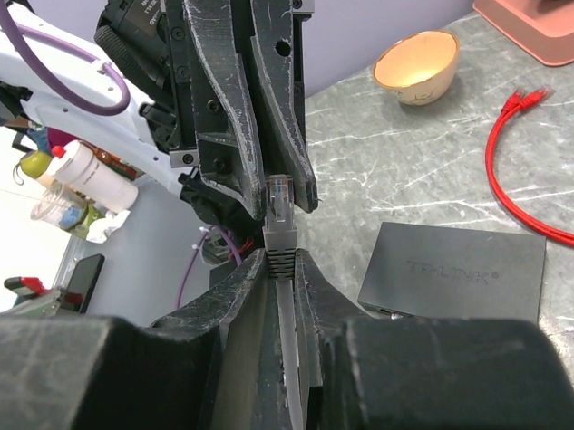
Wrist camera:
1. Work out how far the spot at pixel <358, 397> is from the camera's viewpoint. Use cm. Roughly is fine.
3
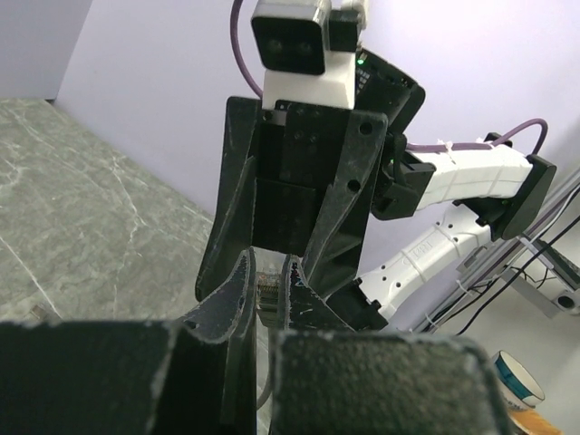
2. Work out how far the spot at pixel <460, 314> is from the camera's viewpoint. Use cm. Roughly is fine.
82
